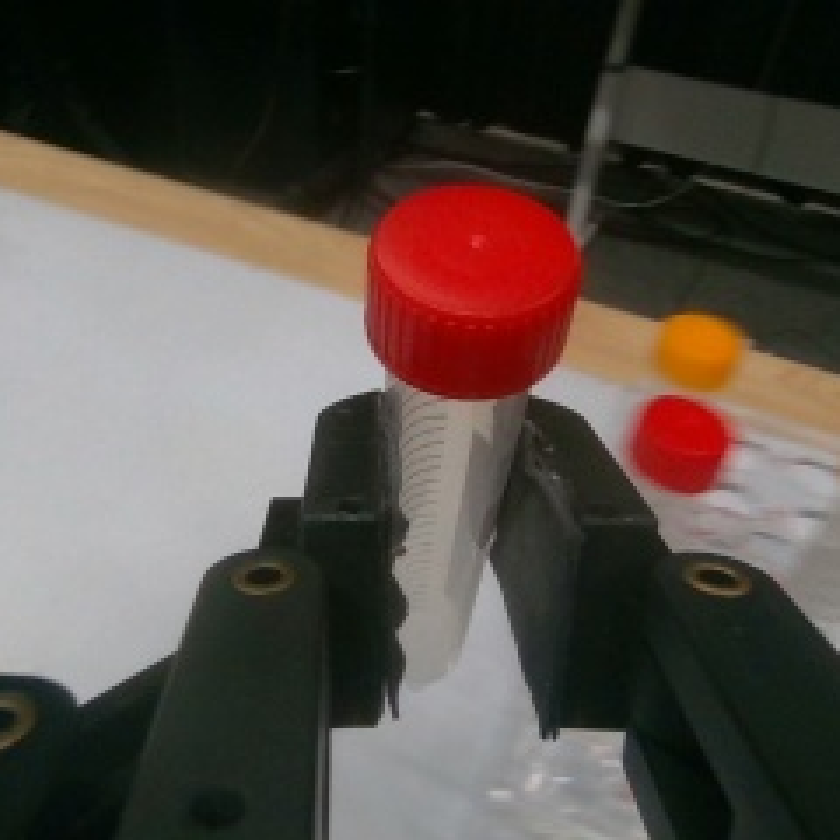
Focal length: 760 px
Where along the depth axis is the red cap at pixel x=477, y=264, counting from the camera?
(a) 0.060m
(b) 0.105m
(c) 0.034m
(d) 0.019m
a
For my lab report, what is the width of the red cap at pixel x=477, y=264?
(a) 0.035m
(b) 0.016m
b
Tell me how far into the scene the orange cap at pixel x=698, y=355 sits, measured from the camera.
(a) 0.412m
(b) 0.190m
b
